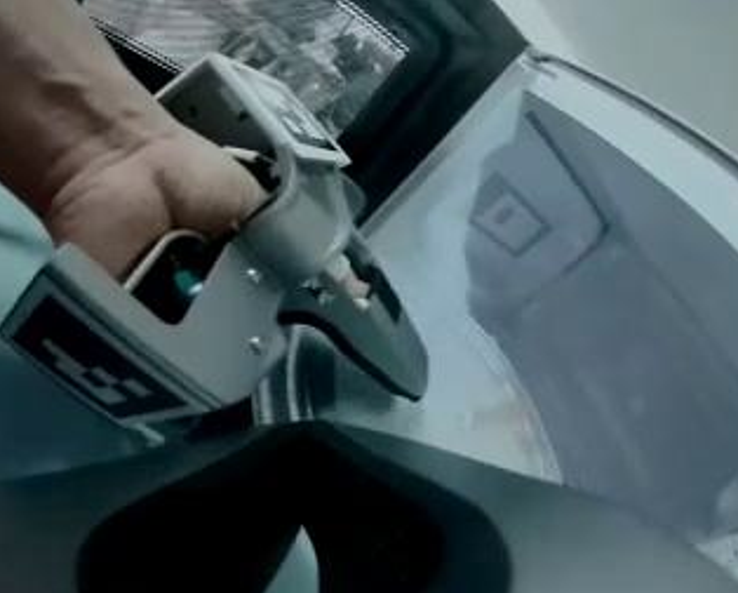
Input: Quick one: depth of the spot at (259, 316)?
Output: 102 mm.
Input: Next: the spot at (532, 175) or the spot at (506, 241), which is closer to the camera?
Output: The spot at (532, 175).
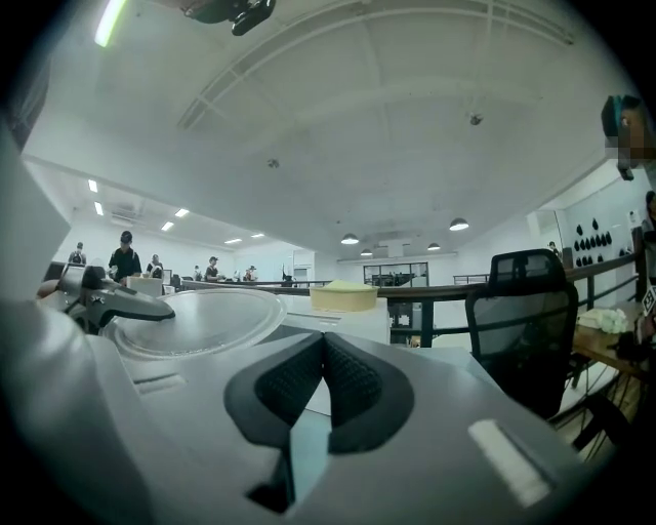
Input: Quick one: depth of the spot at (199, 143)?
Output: 1820 mm.
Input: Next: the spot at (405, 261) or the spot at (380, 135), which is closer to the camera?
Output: The spot at (380, 135).
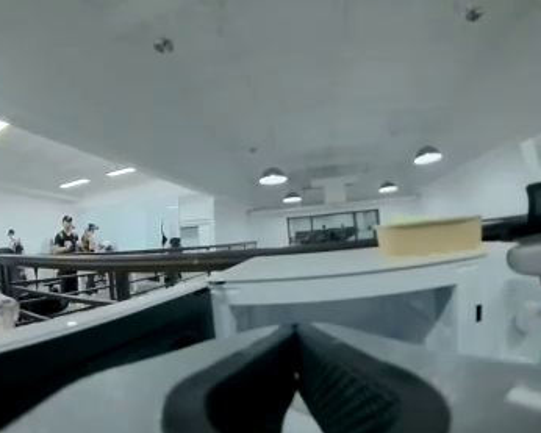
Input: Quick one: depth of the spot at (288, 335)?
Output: 98 mm.
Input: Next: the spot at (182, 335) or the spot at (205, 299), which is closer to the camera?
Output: The spot at (182, 335).
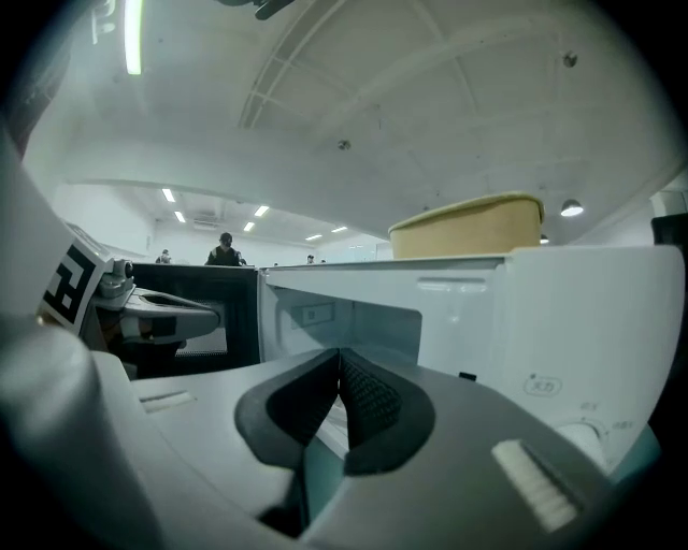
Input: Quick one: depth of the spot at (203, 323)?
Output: 140 mm.
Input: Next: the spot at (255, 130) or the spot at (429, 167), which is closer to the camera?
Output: The spot at (255, 130).
